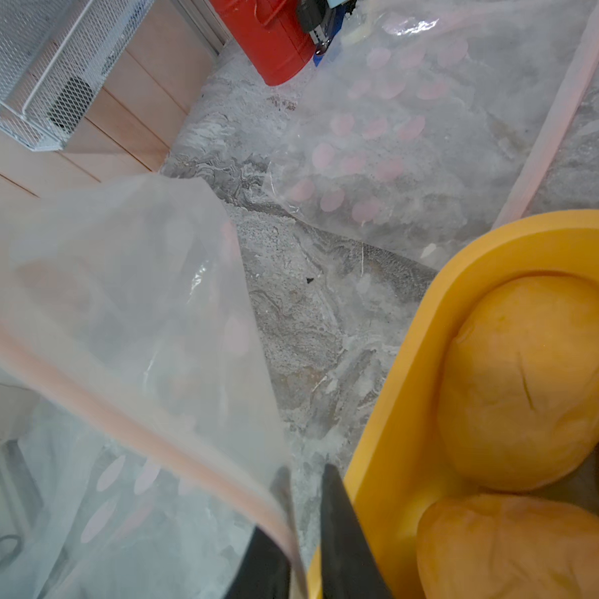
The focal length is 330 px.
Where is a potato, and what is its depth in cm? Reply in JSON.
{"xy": [536, 356], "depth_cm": 12.4}
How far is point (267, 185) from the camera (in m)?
0.376
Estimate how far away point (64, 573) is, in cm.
31.5
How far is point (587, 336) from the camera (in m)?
0.122
